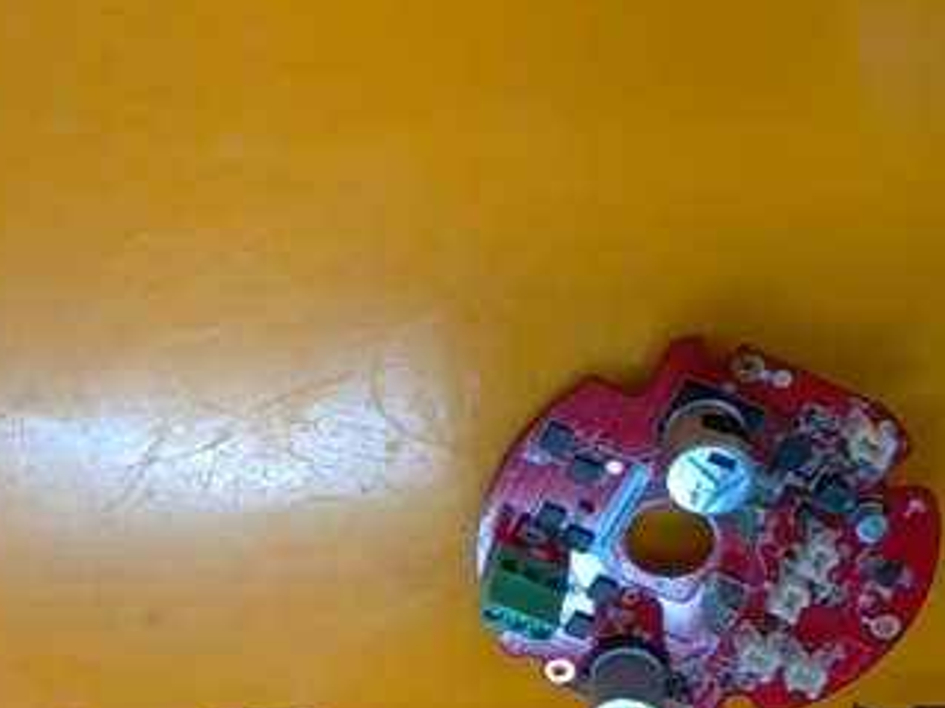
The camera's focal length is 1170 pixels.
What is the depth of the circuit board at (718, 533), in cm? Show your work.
Real span ~ 8.7 cm
Opposite edges: (498, 630), (908, 450)
Span in the image = sqrt((908 - 498)**2 + (630 - 450)**2) = 448 px
Distance from the camera = focal length * real span / span in the image = 1170 * 8.7 / 448 = 22.7 cm
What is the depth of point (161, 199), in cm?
19.6
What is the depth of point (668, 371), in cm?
21.7
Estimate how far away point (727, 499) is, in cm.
20.7
